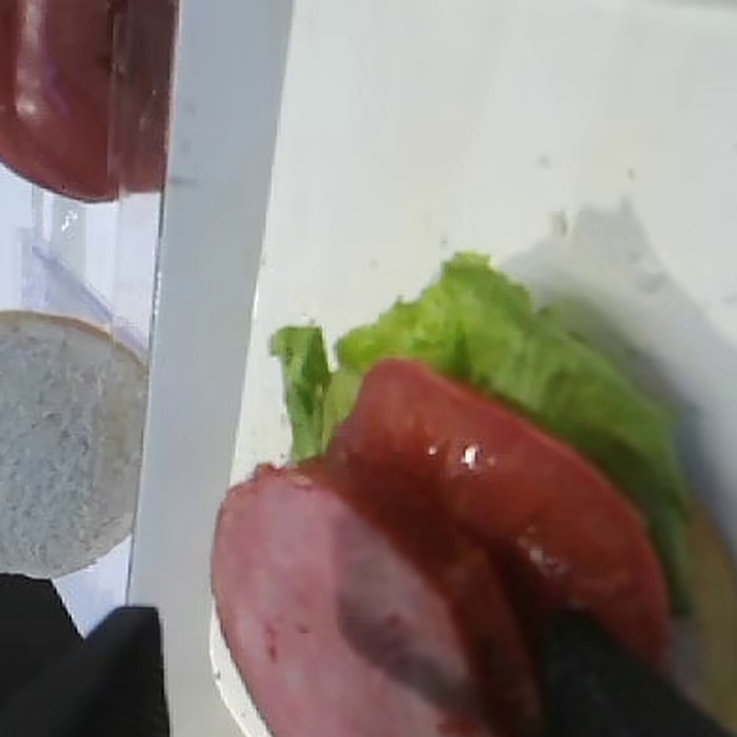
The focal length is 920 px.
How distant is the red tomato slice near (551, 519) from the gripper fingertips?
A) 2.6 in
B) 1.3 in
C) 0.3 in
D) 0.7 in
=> B
